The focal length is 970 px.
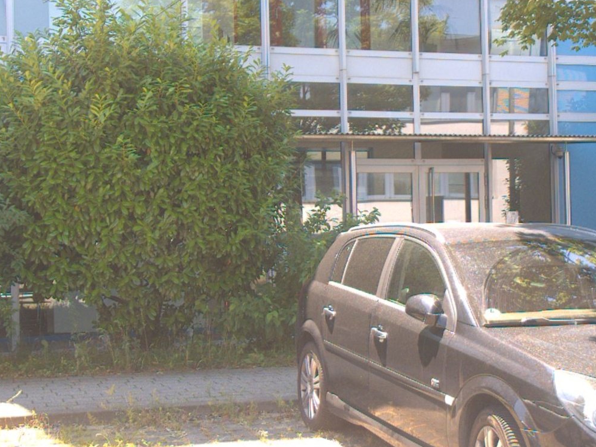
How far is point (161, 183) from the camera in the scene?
9524 millimetres

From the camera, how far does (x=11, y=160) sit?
950 centimetres

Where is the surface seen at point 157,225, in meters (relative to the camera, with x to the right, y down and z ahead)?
(-1.38, 0.02, 9.57)

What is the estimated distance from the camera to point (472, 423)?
15.6 feet

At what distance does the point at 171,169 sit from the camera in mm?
9532

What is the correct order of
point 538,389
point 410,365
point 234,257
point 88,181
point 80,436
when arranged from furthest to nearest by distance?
point 234,257 > point 88,181 > point 80,436 > point 410,365 > point 538,389

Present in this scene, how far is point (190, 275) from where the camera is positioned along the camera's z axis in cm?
999

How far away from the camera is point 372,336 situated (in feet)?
19.7

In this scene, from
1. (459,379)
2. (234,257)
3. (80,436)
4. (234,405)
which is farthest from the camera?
(234,257)

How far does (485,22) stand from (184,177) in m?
7.42

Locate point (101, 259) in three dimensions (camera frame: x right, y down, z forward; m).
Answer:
(-1.93, 0.34, 9.60)

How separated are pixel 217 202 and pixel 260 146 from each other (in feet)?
3.13

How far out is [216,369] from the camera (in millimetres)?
9651

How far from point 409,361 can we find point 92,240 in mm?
4863

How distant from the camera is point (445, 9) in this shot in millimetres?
19802

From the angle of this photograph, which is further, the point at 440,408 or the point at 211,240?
the point at 211,240

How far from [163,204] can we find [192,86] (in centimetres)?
114

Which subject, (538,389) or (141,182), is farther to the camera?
(141,182)

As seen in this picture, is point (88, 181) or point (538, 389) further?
point (88, 181)

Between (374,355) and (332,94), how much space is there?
34.1 ft

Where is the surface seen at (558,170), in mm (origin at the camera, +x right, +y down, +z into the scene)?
(4214, -820, 15625)

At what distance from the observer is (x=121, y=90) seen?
9.46 metres

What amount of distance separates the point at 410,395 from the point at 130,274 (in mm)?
4943
